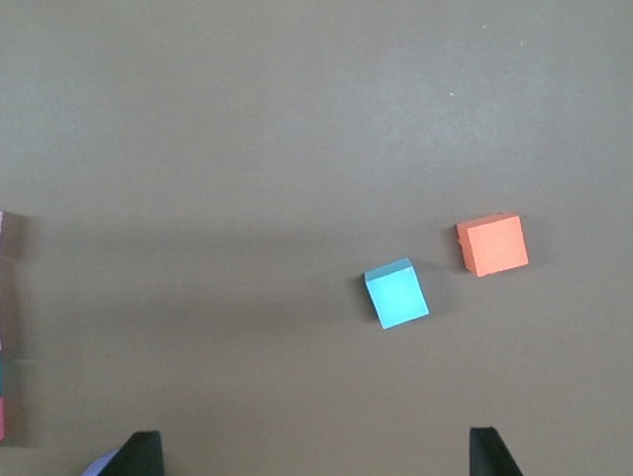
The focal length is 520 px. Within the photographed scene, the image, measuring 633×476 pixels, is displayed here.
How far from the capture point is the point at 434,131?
0.631 metres

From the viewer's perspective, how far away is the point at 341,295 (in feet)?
2.193

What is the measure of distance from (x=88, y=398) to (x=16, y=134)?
1.155 ft

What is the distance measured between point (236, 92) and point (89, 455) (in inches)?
20.67

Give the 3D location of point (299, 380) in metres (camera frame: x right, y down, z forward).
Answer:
(-0.022, 0.189, 0.689)

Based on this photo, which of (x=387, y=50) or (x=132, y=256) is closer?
(x=387, y=50)

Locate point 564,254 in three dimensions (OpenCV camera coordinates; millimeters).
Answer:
(316, 20, 641)

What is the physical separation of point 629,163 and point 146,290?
63.1 cm

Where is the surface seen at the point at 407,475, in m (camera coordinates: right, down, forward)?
(0.124, 0.324, 0.698)

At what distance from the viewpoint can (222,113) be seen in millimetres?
646

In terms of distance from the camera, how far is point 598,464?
677 millimetres

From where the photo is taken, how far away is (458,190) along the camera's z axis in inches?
25.15

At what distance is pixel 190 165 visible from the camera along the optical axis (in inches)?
25.90

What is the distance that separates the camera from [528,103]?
61.8 cm

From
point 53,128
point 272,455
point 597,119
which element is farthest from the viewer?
point 272,455

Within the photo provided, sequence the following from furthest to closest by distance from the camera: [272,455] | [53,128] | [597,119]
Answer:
1. [272,455]
2. [53,128]
3. [597,119]

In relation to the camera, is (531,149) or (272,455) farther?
(272,455)

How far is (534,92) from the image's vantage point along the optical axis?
2.019ft

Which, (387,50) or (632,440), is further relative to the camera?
(632,440)

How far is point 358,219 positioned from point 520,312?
242 millimetres

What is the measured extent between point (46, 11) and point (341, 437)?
646 mm

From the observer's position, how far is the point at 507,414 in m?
0.676

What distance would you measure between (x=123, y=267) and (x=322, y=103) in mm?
328
